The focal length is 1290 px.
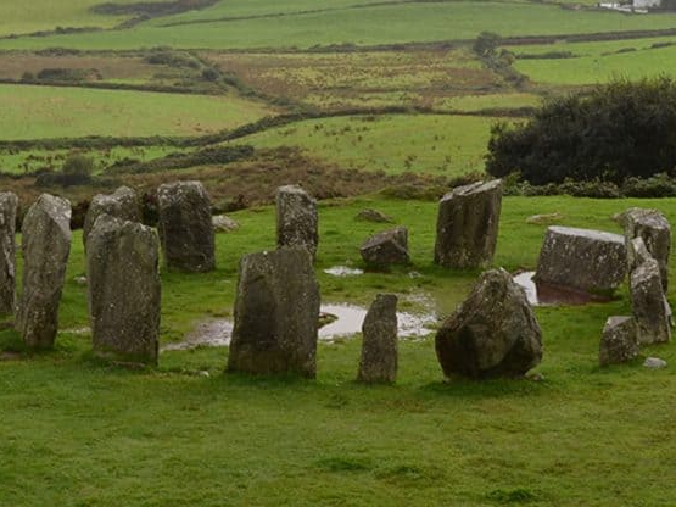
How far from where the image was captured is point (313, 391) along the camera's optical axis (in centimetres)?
2156

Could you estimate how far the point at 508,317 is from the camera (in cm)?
2179

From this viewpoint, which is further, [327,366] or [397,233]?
[397,233]

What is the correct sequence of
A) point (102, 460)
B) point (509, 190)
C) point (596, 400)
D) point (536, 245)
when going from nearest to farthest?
point (102, 460) → point (596, 400) → point (536, 245) → point (509, 190)

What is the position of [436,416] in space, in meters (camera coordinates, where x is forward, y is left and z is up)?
(20.05, -1.53, -2.53)

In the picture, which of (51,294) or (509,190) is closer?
(51,294)

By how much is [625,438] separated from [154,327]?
8.93 meters

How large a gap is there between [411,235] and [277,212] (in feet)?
18.8

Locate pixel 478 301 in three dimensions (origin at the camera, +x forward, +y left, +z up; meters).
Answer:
(21.94, -2.38, -0.82)

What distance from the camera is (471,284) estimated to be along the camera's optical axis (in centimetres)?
3248

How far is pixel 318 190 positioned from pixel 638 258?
25.6 m

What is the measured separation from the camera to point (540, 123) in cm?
5843

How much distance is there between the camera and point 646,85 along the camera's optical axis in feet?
186

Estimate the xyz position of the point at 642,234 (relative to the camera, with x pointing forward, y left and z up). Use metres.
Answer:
(29.42, -6.92, 0.43)

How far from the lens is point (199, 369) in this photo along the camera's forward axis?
76.7ft

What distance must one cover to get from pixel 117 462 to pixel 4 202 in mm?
11602

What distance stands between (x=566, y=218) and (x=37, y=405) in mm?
23747

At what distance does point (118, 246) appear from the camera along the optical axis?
76.0ft

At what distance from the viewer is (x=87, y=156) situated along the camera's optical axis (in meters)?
75.3

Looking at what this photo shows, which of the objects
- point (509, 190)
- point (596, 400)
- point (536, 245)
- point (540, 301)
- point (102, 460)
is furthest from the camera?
point (509, 190)

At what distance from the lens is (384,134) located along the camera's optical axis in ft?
262

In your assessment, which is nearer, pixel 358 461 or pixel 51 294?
pixel 358 461

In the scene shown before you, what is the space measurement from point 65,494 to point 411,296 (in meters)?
16.2
